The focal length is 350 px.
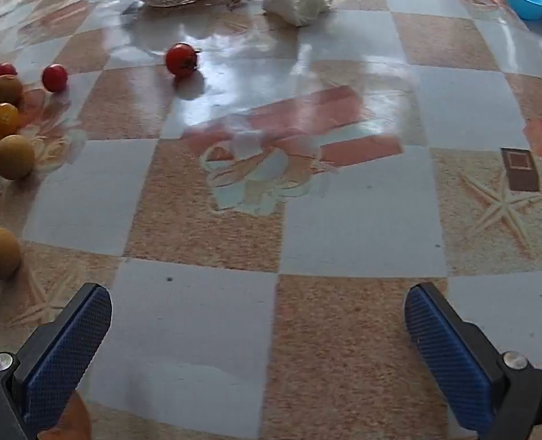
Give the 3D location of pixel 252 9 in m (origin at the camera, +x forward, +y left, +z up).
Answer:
(0.222, 0.012, 0.153)

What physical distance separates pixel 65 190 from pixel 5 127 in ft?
0.27

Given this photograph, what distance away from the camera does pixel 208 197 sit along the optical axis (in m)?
0.15

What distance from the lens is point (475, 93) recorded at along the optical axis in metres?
0.16

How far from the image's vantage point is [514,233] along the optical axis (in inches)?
4.93

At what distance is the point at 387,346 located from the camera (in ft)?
0.37

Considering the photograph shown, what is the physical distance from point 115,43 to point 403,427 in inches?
11.29

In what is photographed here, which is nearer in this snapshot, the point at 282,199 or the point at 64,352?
the point at 64,352

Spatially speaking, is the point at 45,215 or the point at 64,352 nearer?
the point at 64,352

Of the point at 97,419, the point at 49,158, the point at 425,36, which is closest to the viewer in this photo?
the point at 97,419

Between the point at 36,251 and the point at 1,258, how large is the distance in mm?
20

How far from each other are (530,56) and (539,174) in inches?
4.37

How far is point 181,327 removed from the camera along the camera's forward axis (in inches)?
4.87

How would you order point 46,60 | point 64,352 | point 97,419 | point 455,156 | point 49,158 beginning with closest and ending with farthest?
point 64,352
point 97,419
point 455,156
point 49,158
point 46,60

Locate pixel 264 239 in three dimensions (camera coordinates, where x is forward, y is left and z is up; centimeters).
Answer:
(13.8, 0.3, -0.8)

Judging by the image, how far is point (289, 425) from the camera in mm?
104

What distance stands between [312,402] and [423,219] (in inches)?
3.27

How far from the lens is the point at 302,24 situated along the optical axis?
20.2cm

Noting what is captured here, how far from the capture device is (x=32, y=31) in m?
0.26

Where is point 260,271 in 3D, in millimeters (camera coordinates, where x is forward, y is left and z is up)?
(132, 4, -20)

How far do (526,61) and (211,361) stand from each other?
0.842ft

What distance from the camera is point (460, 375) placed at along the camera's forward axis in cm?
7.4

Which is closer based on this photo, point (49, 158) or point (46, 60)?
point (49, 158)
